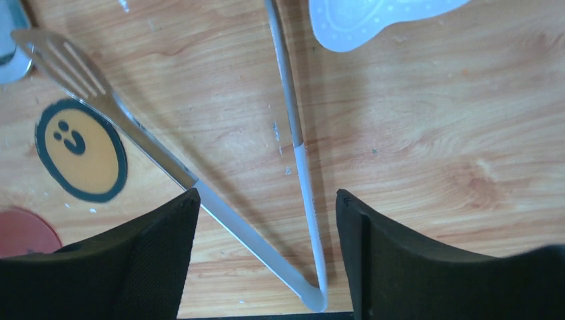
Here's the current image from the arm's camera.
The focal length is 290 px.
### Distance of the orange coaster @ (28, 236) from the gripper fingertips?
29.2 cm

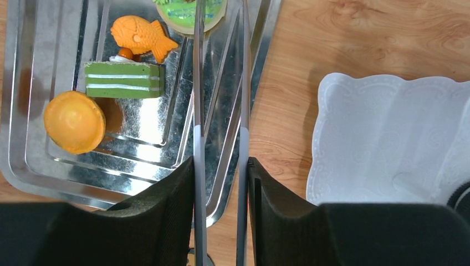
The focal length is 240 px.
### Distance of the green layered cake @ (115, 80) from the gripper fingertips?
15.0 cm

